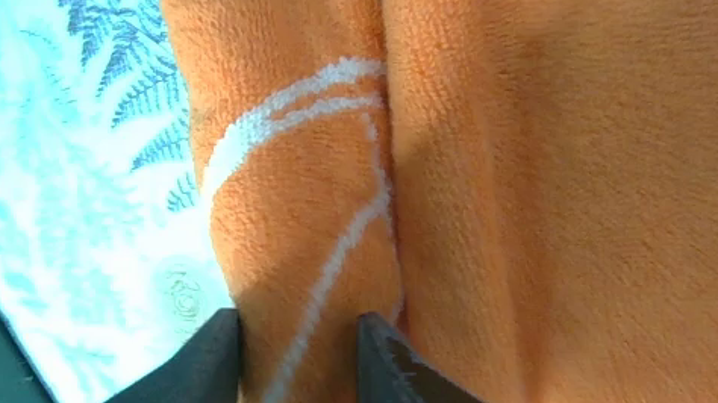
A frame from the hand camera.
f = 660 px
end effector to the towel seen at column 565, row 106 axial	1.2 in
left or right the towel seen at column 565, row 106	right
